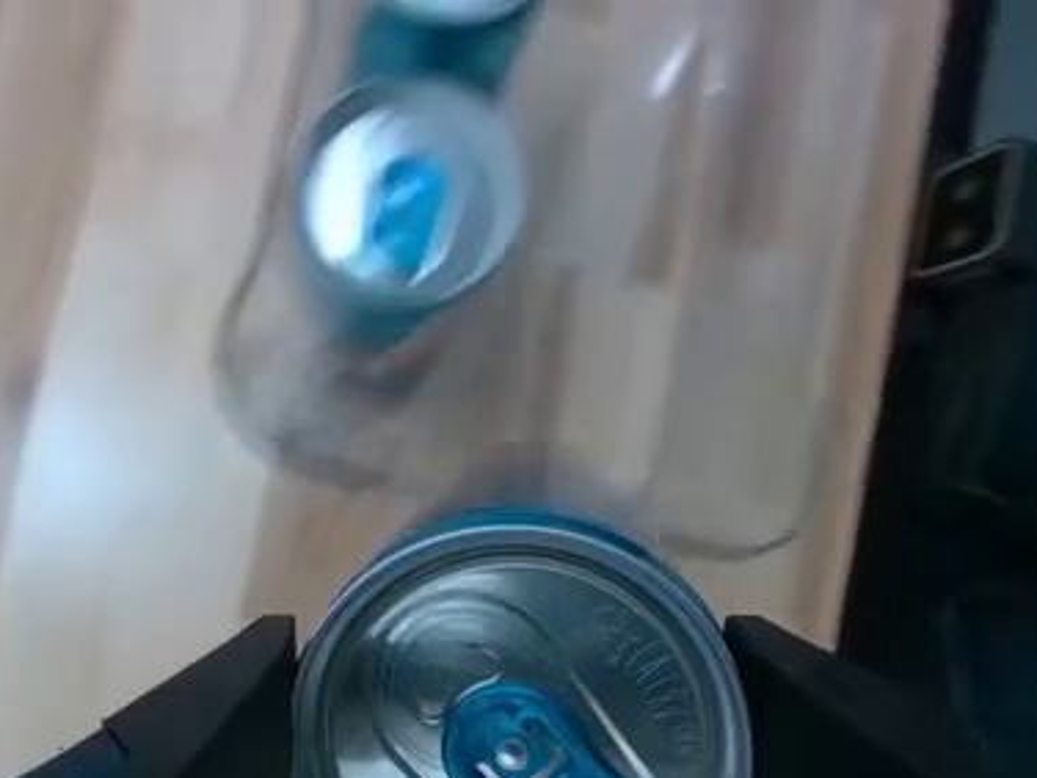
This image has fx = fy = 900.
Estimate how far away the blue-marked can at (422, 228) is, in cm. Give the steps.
True span ≈ 4.9 cm
Edges: (299, 228), (519, 228)
Span in pixels = 519 − 299 = 220 px
Distance = focal length × true span ÷ span in pixels = 900 × 4.9 ÷ 220 = 20.0 cm
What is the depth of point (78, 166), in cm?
32.4
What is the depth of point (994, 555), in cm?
64.0
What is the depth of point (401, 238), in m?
0.198
